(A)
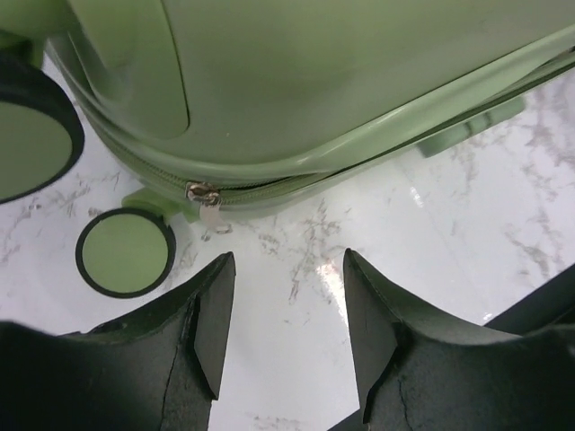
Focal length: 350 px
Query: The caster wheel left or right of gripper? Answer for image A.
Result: Left
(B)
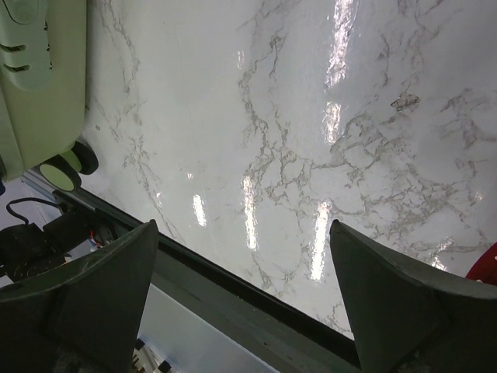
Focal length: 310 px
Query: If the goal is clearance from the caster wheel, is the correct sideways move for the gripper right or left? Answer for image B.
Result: Right
